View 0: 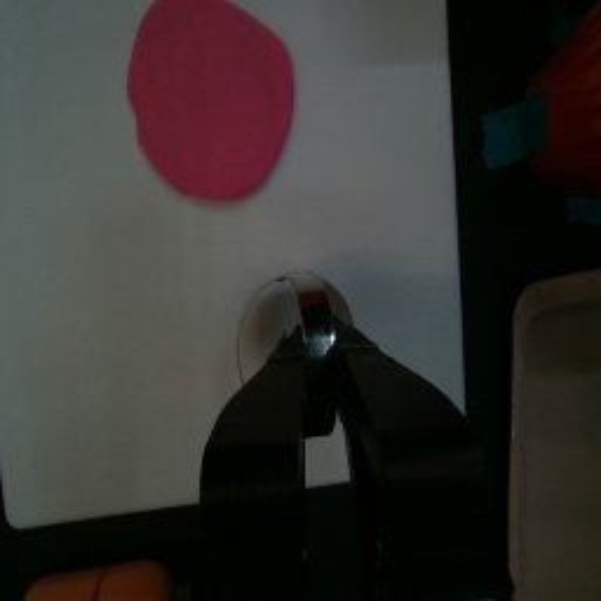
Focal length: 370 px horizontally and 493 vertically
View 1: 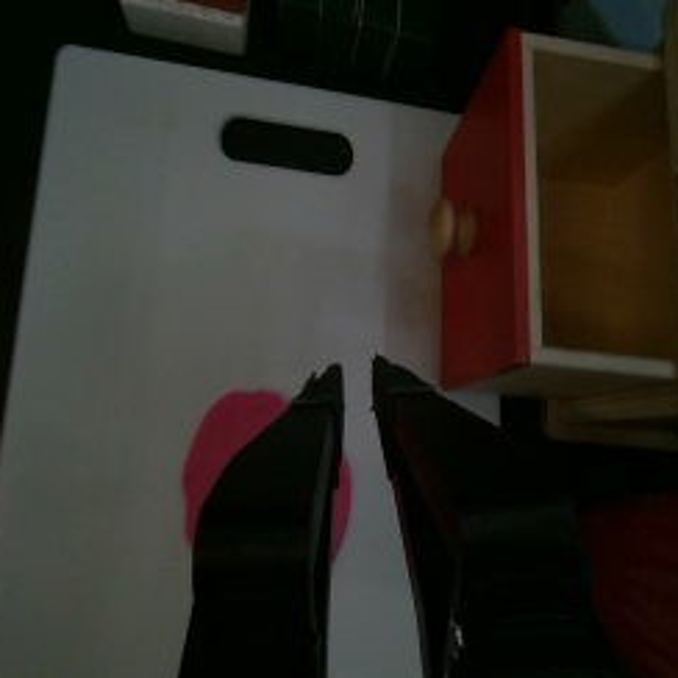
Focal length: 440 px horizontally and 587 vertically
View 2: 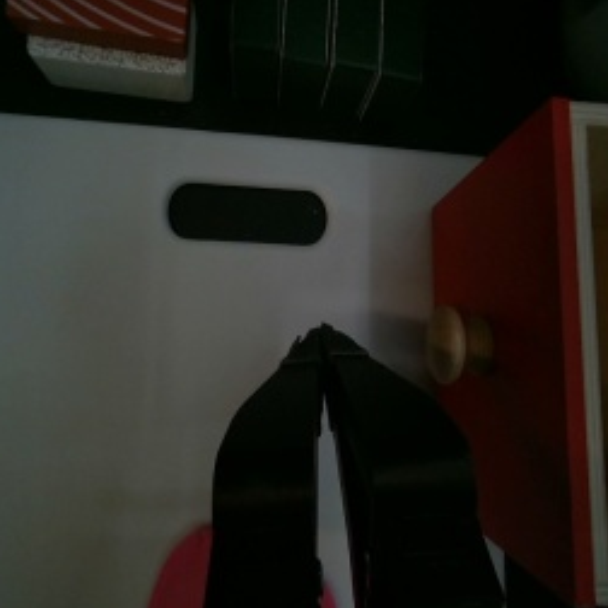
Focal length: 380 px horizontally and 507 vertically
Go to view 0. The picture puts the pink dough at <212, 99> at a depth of 19.1 centimetres.
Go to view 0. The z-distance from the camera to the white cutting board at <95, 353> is 20.0 centimetres.
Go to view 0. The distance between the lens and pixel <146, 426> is 20.5 centimetres.
